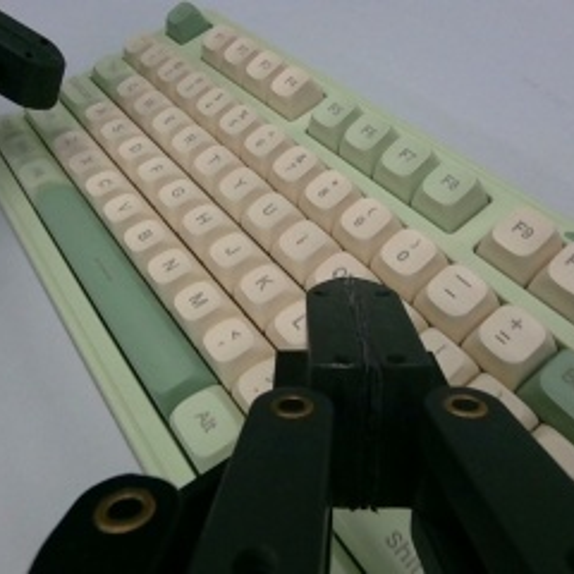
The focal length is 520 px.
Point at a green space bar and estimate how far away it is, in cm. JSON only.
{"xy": [163, 359], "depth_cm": 15.1}
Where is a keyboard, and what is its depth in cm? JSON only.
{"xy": [214, 185], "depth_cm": 19.3}
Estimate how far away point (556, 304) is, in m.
0.14
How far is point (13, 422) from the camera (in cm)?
17.8
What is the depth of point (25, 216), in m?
0.21
